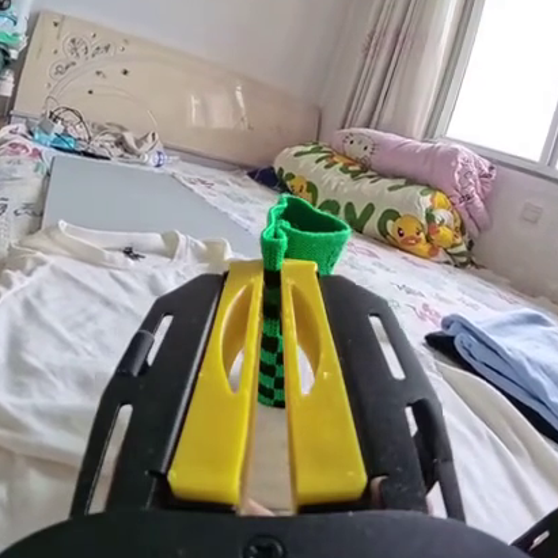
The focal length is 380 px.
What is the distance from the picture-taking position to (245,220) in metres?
1.519

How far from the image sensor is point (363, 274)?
121.9 centimetres

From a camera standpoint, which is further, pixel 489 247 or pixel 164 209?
pixel 489 247

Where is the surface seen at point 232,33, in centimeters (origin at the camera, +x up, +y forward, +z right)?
(212.6, 286.8, -39.6)

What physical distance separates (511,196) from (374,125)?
1.363 metres

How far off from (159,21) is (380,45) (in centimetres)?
193.9

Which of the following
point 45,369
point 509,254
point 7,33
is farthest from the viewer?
point 509,254

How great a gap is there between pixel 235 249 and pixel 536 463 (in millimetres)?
838

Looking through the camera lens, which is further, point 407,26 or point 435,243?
point 407,26

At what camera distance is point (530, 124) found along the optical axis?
95.85 inches

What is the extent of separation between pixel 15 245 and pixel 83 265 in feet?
0.457

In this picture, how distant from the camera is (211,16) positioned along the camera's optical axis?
2700 mm

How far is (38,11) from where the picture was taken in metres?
1.966

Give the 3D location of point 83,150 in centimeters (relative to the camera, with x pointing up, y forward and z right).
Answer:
(71.5, 189.7, -110.4)

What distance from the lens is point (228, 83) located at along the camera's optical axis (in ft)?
9.953

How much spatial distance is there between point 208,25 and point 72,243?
9.620 feet

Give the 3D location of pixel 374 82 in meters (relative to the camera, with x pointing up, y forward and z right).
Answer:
(1.727, 3.029, 0.853)

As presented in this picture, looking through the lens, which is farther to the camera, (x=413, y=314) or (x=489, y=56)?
(x=489, y=56)

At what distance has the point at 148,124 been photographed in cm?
272.2

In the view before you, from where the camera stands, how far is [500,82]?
8.528ft

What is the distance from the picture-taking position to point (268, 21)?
297.6 cm

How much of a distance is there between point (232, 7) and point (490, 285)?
296.6 centimetres

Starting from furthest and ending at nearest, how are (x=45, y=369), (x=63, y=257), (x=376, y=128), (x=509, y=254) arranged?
1. (x=376, y=128)
2. (x=509, y=254)
3. (x=63, y=257)
4. (x=45, y=369)
